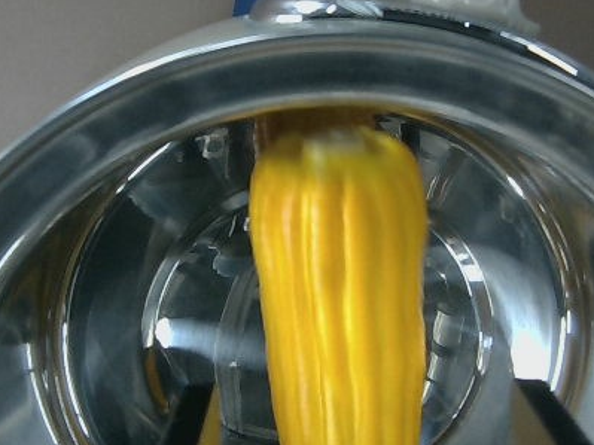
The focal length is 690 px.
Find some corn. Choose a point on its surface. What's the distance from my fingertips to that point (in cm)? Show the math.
Where the fingertips would meet: pixel (360, 413), depth: about 16.0 cm
Corn: pixel (338, 201), depth: about 18.6 cm
Ahead = object depth - fingertip depth = 18.6 - 16.0 = 2.6 cm
Right of the fingertips: about -0.4 cm
Down from the fingertips: about -4.8 cm
Total distance = sqrt(ahead^2 + right^2 + down^2) = sqrt(2.6^2 + (-0.4)^2 + (-4.8)^2) = 5.5 cm
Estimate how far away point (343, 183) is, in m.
0.186
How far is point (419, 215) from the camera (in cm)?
19.8
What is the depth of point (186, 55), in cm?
14.7
